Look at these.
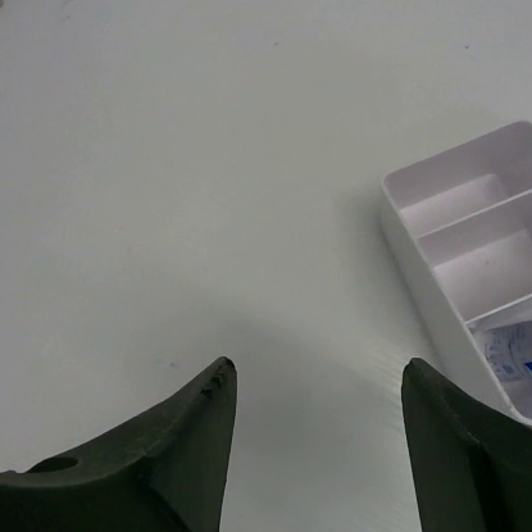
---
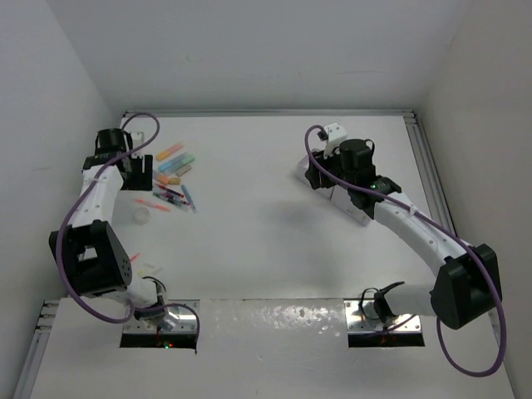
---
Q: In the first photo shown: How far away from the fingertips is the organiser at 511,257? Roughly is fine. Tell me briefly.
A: The organiser at 511,257 is 0.23 meters away.
